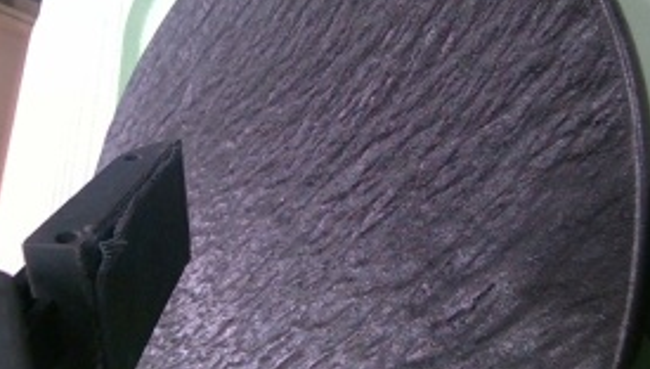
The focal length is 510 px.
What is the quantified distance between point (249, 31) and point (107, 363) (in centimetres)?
13.3

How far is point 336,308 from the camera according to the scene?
5.22 inches

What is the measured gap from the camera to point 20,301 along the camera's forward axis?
0.230 feet

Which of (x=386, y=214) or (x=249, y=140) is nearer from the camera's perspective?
(x=386, y=214)

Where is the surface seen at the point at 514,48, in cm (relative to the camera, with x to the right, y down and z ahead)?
(3.8, -2.7, 10.1)

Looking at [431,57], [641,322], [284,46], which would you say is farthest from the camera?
[284,46]

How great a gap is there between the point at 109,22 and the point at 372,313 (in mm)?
303

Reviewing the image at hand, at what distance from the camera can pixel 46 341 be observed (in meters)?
0.071

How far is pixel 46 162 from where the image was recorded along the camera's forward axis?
371 mm

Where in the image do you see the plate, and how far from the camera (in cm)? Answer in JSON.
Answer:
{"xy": [395, 150], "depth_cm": 12.8}

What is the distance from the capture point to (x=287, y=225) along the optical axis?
15.3cm

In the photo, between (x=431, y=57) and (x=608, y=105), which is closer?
(x=608, y=105)

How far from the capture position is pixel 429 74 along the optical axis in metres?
0.122

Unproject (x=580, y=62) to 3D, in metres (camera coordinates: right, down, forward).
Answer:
(0.044, -0.021, 0.088)

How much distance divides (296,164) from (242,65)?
0.050 m

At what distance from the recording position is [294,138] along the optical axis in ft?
0.520

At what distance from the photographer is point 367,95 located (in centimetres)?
13.9

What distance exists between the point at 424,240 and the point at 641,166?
53 mm
